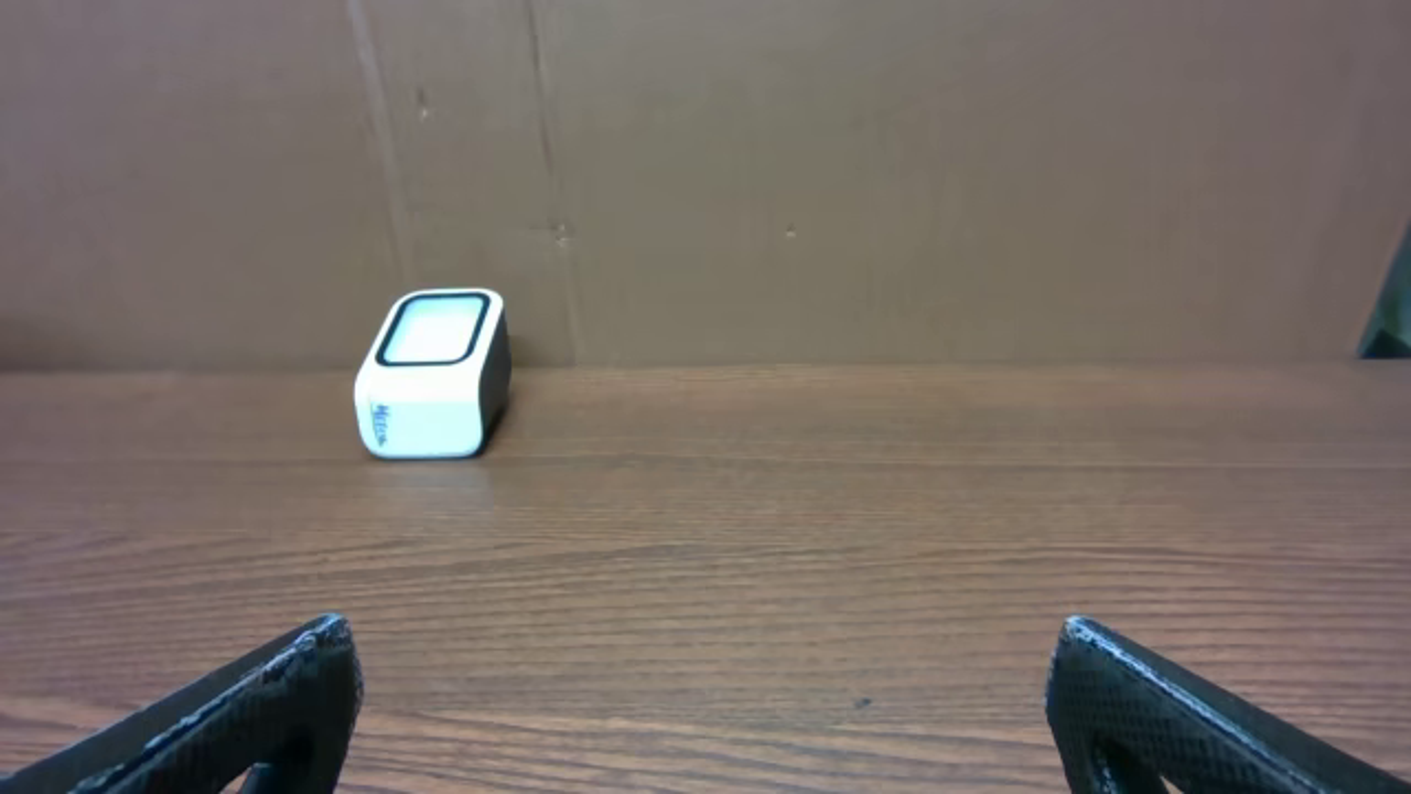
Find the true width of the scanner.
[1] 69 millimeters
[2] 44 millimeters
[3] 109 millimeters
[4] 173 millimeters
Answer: [3]
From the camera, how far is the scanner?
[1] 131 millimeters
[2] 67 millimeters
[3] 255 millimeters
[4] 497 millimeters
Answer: [4]
